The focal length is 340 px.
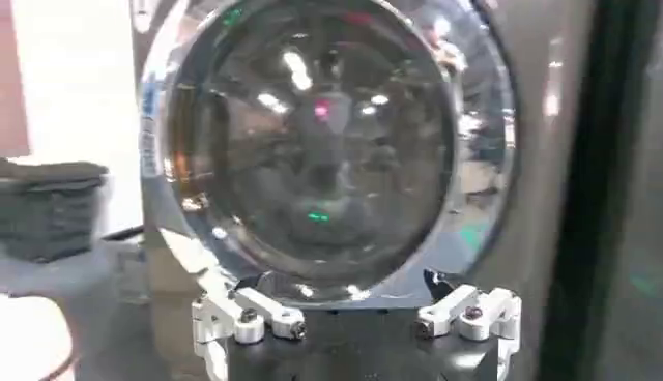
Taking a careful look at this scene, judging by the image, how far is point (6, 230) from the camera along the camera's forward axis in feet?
5.48

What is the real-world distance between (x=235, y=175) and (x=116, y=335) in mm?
761

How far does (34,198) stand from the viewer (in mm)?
1557

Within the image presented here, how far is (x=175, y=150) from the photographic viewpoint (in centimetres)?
53.9

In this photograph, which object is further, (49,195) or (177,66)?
(49,195)

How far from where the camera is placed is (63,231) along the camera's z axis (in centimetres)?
166.8

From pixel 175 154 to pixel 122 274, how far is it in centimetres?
84.4

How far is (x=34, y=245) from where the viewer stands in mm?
1621

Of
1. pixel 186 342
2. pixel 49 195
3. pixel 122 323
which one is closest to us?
pixel 186 342

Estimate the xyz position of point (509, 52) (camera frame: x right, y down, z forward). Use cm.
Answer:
(21.5, -17.9, 42.1)

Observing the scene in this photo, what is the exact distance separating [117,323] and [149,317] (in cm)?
8.9

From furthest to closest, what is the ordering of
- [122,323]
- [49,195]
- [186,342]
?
[49,195] → [122,323] → [186,342]

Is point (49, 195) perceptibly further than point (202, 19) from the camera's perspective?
Yes

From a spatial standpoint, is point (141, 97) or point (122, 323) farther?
point (122, 323)

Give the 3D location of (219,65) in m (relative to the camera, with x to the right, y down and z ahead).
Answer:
(-0.181, -0.204, 0.531)

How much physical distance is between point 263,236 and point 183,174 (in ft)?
0.53

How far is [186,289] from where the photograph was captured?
2.077 ft

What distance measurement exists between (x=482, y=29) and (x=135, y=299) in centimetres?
129.2

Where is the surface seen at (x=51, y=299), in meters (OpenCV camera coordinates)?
(-1.009, 0.364, 1.205)

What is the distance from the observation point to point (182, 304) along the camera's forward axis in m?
0.64

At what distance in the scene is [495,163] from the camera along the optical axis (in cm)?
44.0

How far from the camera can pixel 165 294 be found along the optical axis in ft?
2.15

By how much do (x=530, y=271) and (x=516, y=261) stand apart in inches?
1.10
